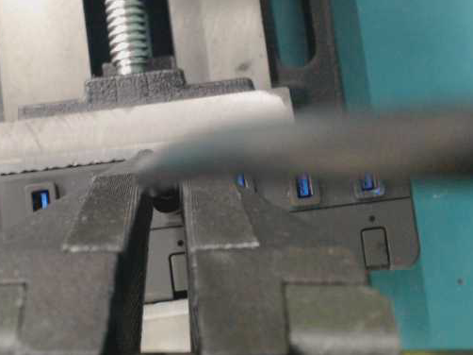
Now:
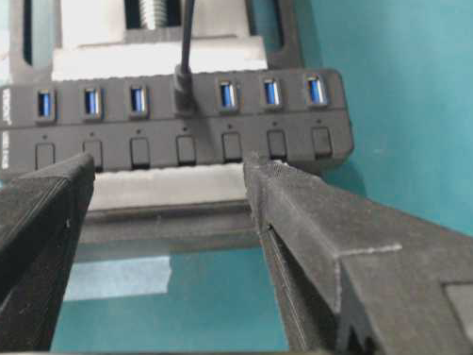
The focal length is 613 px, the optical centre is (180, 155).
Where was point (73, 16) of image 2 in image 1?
[12, 41]
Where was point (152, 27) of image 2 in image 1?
[126, 69]
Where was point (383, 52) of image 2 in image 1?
[449, 52]
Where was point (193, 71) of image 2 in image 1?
[190, 147]
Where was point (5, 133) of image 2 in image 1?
out of view
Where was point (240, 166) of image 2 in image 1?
hidden
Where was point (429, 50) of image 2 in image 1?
out of view
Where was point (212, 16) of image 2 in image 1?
[214, 31]
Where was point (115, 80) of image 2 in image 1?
[76, 171]
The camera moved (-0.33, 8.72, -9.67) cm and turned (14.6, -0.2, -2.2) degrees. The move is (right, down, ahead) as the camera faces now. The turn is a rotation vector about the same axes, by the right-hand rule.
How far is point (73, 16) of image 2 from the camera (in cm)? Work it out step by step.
In image 1: (12, 41)
Lens distortion: small
With the camera's turn undone = (12, 41) rotated by (-14.6, 0.2, 2.2) degrees = (18, 192)
Disparity in y = 192 − 16 = 176 px
Pixels from centre = 192 − 155 = 37 px
Depth = (focal length × move down − pixels from centre × move ahead) / disparity = (613 × 8.72 − 37 × (-9.67)) / 176 = (5345.36 − (-357.79)) / 176 = 5703.15 / 176 = 32.4 cm
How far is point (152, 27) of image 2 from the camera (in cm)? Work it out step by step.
In image 1: (126, 69)
Lens distortion: small
With the camera's turn undone = (126, 69) rotated by (-14.6, 0.2, 2.2) degrees = (129, 224)
Disparity in y = 224 − 27 = 197 px
Pixels from centre = 224 − 155 = 69 px
Depth = (focal length × move down − pixels from centre × move ahead) / disparity = (613 × 8.72 − 69 × (-9.67)) / 197 = (5345.36 − (-667.23)) / 197 = 6012.59 / 197 = 30.5 cm
